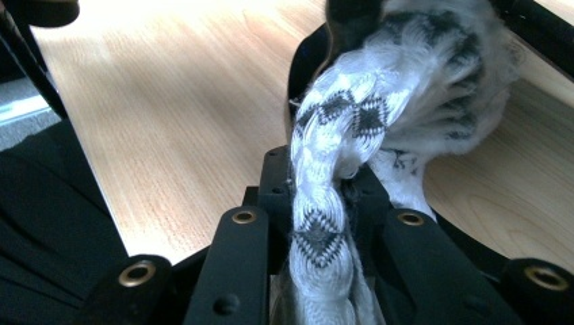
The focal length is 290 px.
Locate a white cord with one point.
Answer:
(325, 203)

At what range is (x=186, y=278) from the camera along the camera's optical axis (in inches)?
2.60

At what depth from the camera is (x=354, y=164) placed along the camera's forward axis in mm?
84

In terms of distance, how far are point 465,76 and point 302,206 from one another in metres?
0.07

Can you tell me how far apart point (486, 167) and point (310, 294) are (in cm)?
13.0

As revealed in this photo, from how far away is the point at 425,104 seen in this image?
0.09m

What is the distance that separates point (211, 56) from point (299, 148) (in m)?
0.14

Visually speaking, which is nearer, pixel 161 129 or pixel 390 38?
pixel 390 38

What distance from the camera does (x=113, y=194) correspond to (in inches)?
5.18

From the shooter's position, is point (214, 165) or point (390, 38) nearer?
point (390, 38)

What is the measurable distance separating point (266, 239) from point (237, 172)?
80 mm

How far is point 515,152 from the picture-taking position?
6.18 inches

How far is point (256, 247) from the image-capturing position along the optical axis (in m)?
0.06

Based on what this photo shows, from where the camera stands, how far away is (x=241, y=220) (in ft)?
0.24

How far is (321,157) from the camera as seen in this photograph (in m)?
0.08

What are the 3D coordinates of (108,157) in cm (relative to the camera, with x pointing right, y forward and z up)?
(-8.6, 14.3, 0.3)

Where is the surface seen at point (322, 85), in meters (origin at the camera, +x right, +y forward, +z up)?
(0.011, 0.084, 0.022)
